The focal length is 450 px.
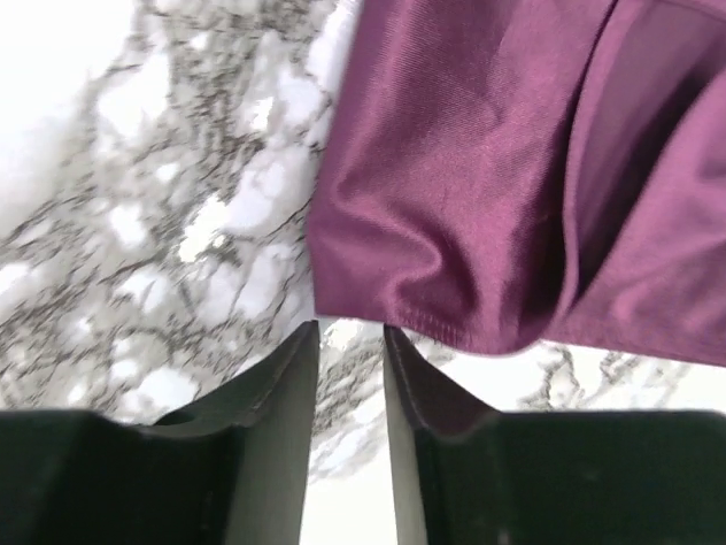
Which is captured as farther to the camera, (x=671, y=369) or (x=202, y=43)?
(x=671, y=369)

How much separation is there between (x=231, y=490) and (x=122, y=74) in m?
0.129

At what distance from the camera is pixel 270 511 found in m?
0.086

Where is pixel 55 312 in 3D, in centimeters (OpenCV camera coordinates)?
(-11.1, 1.4, 16.2)

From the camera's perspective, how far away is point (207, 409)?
78 mm

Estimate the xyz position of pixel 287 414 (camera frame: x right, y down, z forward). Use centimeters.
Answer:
(-1.7, 3.2, 10.1)

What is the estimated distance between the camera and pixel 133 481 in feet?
0.143

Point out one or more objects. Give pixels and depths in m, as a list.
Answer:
- napkin (491, 168): 0.157 m

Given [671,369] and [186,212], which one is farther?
[671,369]

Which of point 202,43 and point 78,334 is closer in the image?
point 202,43

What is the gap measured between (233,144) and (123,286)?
66 millimetres

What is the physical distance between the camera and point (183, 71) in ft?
0.453

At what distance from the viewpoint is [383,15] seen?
13.1cm

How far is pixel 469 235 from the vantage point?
0.162 meters

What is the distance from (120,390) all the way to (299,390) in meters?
0.101

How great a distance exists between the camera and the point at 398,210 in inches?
6.11

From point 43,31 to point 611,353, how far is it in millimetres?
239

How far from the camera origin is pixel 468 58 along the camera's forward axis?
141 mm
